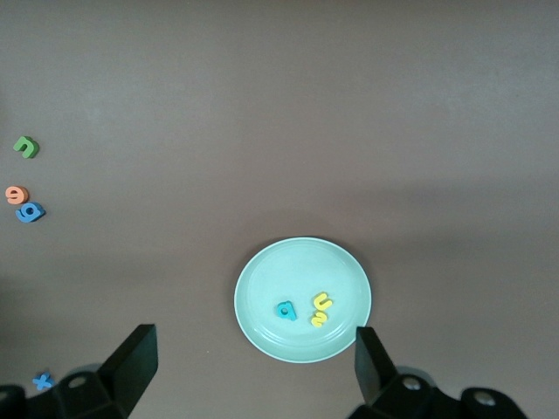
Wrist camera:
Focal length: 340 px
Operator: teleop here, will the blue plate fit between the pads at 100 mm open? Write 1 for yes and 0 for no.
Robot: 0
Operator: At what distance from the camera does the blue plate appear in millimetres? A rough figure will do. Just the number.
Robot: 499
